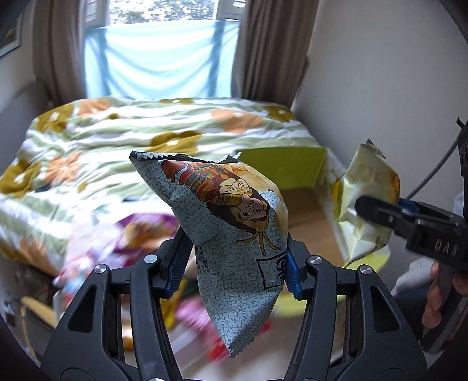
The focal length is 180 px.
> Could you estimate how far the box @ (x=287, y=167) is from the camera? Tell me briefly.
Its depth is about 440 millimeters.
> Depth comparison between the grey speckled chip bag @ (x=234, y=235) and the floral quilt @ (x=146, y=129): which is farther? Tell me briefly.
Looks like the floral quilt.
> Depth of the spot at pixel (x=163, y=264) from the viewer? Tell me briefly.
Estimated at 77 millimeters.
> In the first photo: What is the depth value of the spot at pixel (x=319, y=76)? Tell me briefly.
Somewhere near 1019 millimeters.
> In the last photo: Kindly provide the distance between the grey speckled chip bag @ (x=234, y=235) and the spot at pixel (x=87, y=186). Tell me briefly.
The distance is about 849 millimeters.
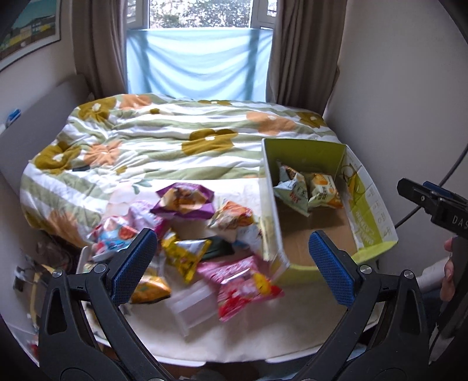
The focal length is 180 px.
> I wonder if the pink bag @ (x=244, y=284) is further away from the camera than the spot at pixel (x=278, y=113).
no
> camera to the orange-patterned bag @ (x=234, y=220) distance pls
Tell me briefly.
Roughly 332 millimeters.
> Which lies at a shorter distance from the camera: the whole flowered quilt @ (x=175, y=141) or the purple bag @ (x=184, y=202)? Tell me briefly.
That's the purple bag.
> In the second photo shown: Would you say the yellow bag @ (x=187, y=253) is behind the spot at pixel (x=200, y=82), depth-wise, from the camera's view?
no
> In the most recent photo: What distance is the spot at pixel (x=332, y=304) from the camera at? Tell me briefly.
Its depth is about 280 millimeters.
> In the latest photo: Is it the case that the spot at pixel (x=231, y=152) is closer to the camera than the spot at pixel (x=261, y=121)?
yes
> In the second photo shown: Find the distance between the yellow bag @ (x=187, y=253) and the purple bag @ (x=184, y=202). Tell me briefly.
Around 111 millimeters.
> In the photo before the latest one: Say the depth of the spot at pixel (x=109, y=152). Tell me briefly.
Depth: 777 millimeters.
